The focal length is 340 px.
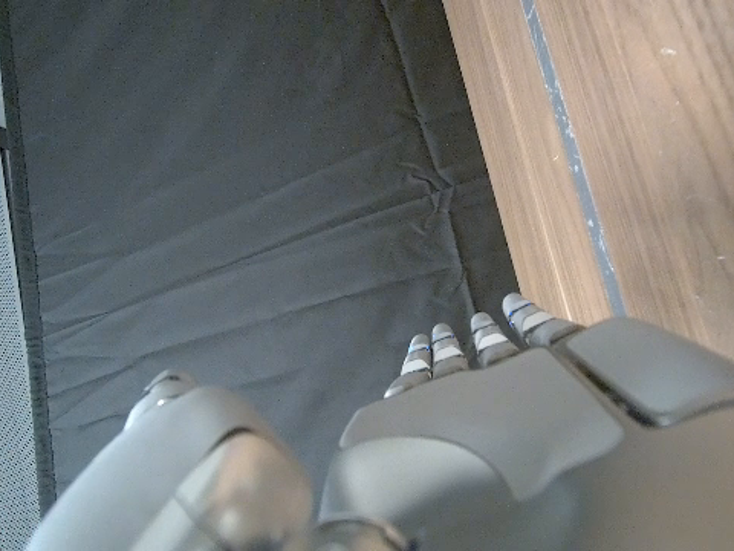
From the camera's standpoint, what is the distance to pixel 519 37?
10.92 inches

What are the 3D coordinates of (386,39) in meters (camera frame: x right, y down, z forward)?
(0.034, -0.354, 0.565)

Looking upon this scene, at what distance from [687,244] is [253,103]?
0.641m

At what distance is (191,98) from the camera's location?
0.654 metres

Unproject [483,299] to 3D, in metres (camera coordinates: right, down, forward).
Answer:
(0.171, 0.032, 0.478)

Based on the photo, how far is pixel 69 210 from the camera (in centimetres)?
70.1

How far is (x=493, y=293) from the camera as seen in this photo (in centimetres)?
47.6

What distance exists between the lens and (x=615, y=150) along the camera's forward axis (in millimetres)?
181

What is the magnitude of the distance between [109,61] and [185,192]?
1.000 feet

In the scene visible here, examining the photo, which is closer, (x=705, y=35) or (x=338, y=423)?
(x=705, y=35)

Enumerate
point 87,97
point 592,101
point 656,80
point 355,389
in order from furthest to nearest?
point 87,97 → point 355,389 → point 592,101 → point 656,80

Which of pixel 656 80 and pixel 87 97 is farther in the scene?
pixel 87 97

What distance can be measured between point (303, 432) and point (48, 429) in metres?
0.478

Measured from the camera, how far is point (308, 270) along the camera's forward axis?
0.558 m

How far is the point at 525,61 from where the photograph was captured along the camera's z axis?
27.7 centimetres

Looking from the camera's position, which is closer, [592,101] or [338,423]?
[592,101]

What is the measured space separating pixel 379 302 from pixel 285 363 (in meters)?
0.178

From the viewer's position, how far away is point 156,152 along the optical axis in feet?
2.172

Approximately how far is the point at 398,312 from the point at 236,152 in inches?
14.99

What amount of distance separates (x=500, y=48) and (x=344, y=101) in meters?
0.301

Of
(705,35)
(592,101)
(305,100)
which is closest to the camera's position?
(705,35)

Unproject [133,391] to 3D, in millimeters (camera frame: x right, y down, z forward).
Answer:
(-392, 182, 619)

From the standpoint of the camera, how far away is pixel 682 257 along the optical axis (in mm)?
147
